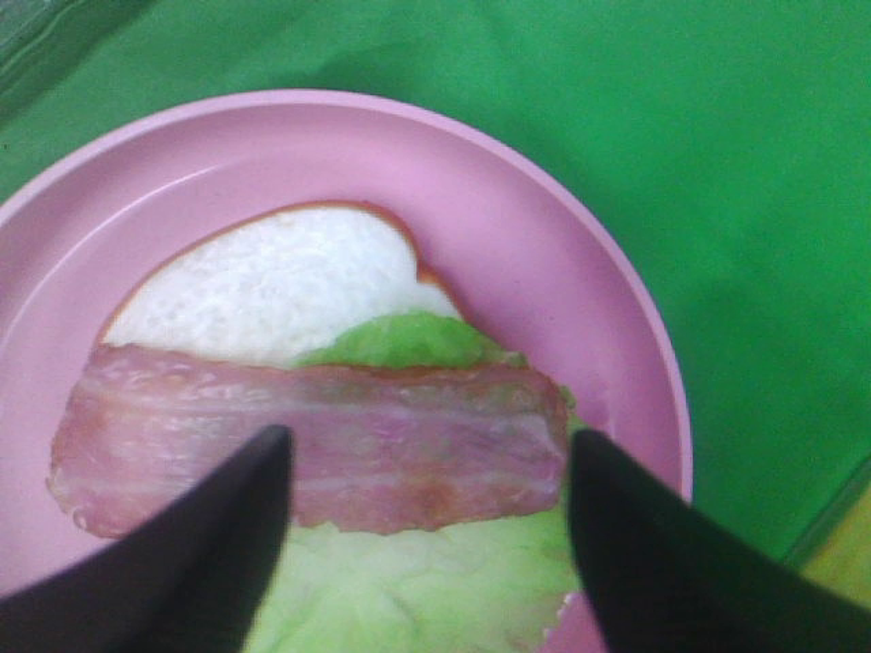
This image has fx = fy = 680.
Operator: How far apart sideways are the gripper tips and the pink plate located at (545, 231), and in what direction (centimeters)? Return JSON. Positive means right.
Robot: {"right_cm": 3.2}
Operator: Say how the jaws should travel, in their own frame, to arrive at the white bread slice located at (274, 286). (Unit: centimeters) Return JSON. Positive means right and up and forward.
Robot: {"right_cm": -4.1, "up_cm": 1.3, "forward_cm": 6.6}
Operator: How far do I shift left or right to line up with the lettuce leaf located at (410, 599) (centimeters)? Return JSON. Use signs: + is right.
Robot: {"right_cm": -0.6}
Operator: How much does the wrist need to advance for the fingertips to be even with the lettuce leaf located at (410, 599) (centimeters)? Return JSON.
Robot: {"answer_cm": 4.3}
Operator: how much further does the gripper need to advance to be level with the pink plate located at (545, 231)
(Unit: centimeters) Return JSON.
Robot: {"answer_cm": 8.3}
